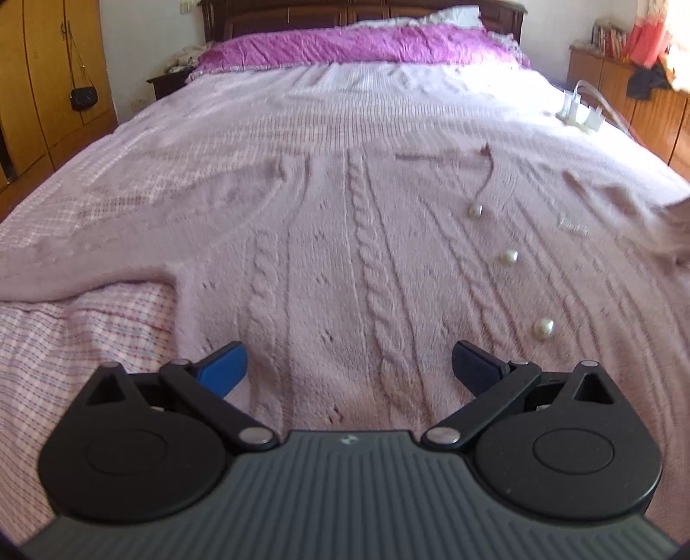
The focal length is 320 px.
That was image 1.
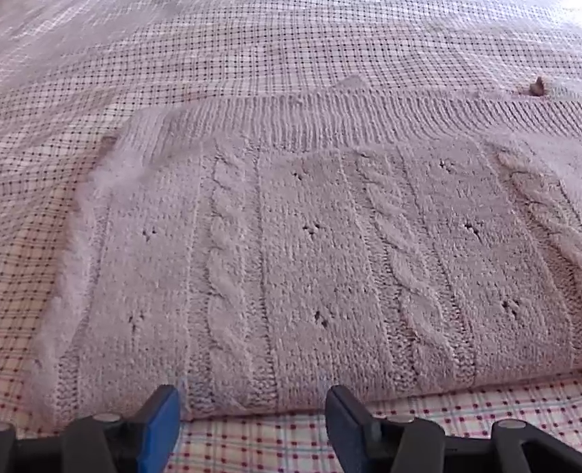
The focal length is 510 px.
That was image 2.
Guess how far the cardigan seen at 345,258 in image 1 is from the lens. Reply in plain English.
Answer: The cardigan seen at 345,258 in image 1 lies at roughly 23.6 cm from the camera.
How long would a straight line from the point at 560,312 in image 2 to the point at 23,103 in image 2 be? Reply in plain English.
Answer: The actual distance between the point at 560,312 in image 2 and the point at 23,103 in image 2 is close to 43.7 cm.
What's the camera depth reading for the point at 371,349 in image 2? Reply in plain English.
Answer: The picture puts the point at 371,349 in image 2 at a depth of 18.8 cm.
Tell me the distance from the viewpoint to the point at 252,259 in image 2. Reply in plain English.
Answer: Measured from the camera, the point at 252,259 in image 2 is 22.1 cm away.
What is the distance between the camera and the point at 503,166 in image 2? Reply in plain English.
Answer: The distance from the camera to the point at 503,166 in image 2 is 26.5 cm.
